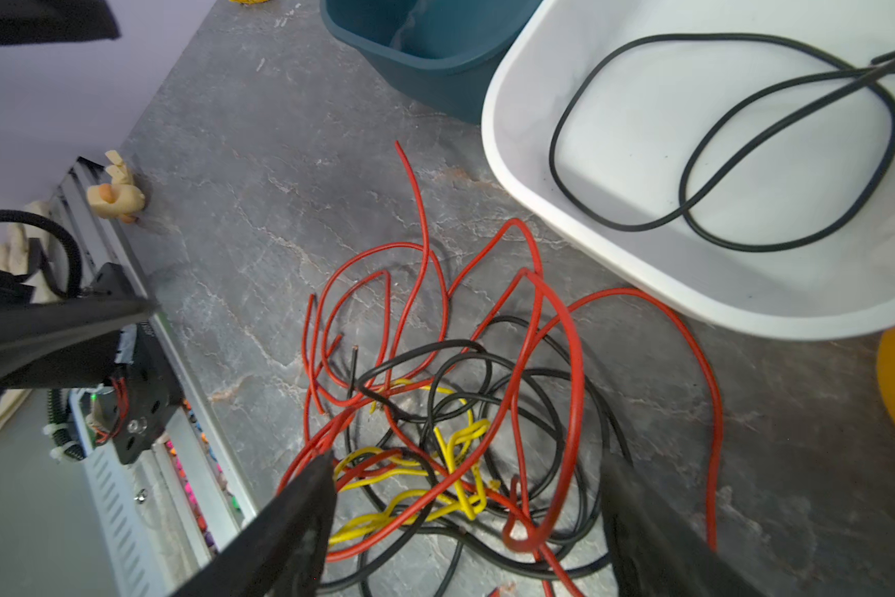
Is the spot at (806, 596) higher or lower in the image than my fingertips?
lower
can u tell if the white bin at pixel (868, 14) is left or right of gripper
right
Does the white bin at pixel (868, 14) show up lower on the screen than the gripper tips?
no
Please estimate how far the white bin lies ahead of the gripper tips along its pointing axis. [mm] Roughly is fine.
135
